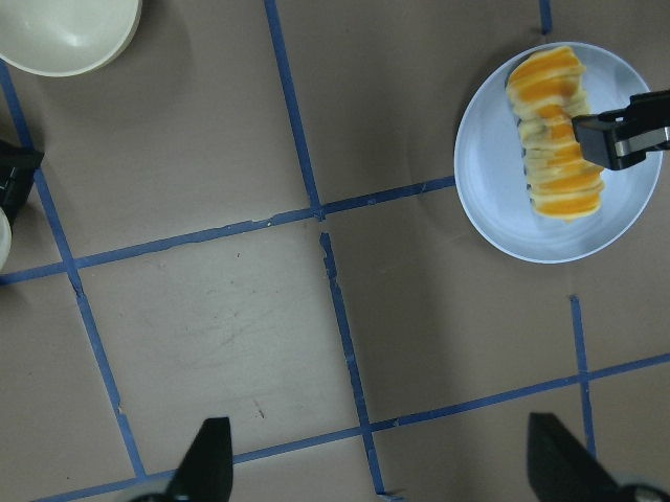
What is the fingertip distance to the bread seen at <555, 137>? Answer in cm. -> 35.4 cm
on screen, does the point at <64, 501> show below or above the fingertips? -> below
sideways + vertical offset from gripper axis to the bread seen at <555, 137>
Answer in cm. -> right by 17.5 cm / up by 12.8 cm
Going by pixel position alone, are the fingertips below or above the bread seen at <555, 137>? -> below
